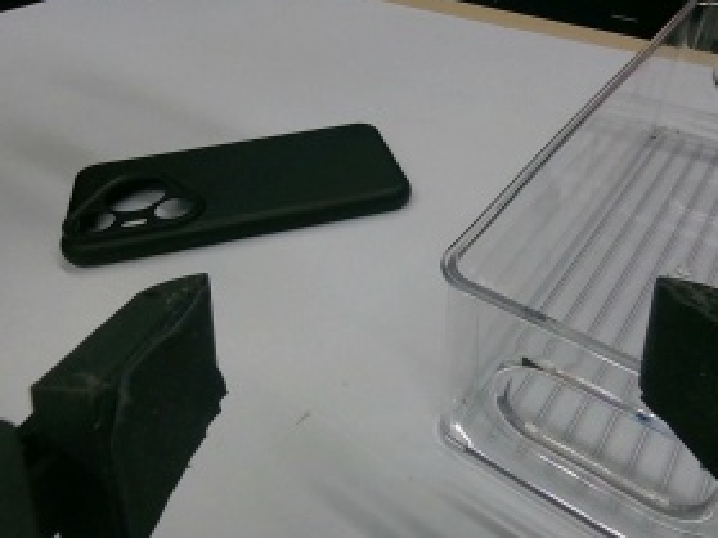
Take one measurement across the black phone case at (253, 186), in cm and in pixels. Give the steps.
Physical span ≈ 16.1 cm
Edges: (65, 220), (394, 162)
Span in pixels = √((394 − 65)² + (220 − 162)²) = 334 px
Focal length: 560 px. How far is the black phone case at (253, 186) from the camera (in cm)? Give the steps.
Distance from the camera = focal length × physical span ÷ span in pixels = 560 × 16.1 ÷ 334 = 27.0 cm
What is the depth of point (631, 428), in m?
0.181
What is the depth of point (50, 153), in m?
0.326
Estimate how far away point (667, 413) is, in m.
0.093
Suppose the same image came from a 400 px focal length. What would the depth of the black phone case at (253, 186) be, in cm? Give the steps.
Distance from the camera = focal length × physical span ÷ span in pixels = 400 × 16.1 ÷ 334 = 19.3 cm
